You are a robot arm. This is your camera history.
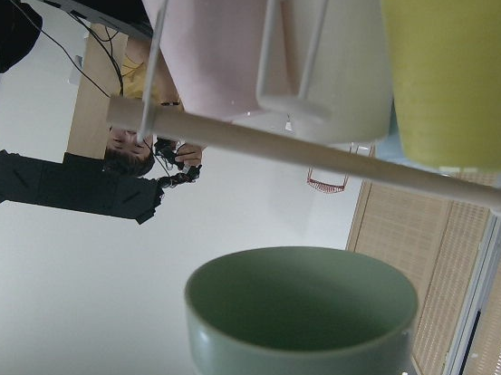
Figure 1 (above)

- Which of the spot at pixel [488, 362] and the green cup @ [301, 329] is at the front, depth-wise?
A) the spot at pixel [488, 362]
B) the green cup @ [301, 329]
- B
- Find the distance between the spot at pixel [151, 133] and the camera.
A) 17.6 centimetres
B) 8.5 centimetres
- A
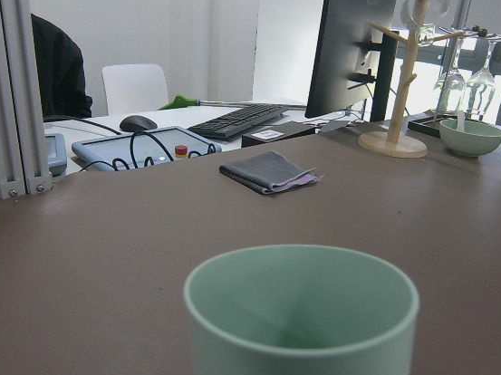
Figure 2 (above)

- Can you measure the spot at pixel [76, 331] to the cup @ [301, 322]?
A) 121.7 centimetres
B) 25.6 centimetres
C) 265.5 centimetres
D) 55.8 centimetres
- B
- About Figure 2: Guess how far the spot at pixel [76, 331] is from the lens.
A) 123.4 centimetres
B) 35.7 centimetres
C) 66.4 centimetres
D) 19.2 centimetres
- B
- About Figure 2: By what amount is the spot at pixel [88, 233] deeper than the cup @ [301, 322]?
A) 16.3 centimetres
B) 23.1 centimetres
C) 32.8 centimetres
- C
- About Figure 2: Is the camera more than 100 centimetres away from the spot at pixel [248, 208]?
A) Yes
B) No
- B
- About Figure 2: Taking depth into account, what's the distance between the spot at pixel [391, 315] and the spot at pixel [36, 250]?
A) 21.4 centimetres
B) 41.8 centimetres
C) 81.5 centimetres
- B
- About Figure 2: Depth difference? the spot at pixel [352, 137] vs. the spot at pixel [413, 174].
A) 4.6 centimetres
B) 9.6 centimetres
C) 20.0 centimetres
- C
